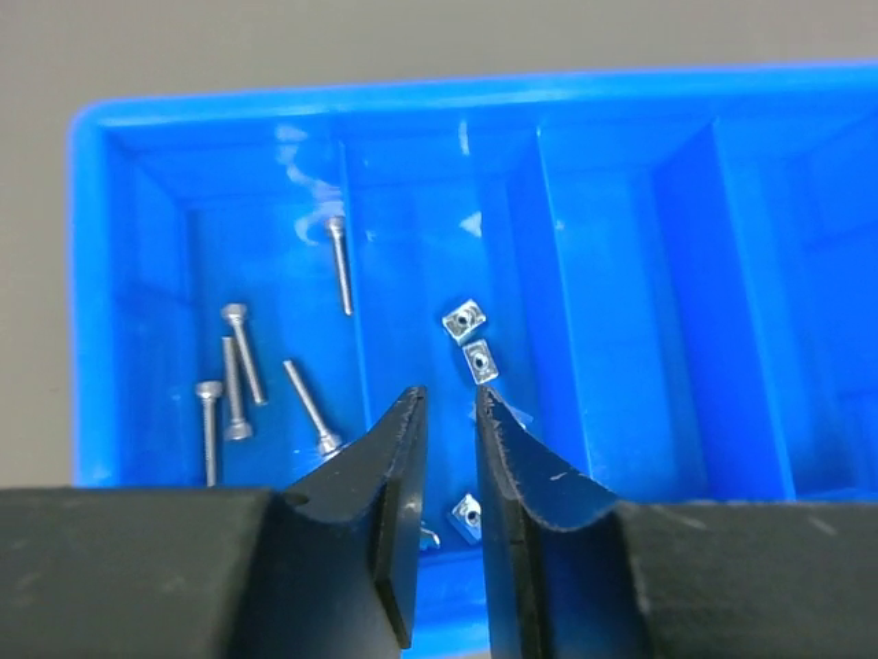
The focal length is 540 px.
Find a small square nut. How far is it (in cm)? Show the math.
Pixel: (468, 316)
Opposite edges: (450, 333), (478, 306)
Size in pixels = sqrt((478 - 450)^2 + (333 - 306)^2) = 39 px
Real size ≈ 1.9 cm
Distance = focal length * real size / size in pixels = 540 * 1.9 / 39 = 26.3 cm
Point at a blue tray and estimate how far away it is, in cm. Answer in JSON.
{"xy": [660, 236], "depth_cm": 28.6}
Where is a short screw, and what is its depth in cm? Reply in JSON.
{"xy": [327, 440], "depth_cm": 24.7}
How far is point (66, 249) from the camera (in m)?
0.258
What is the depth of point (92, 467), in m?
0.171
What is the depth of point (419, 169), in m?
0.247
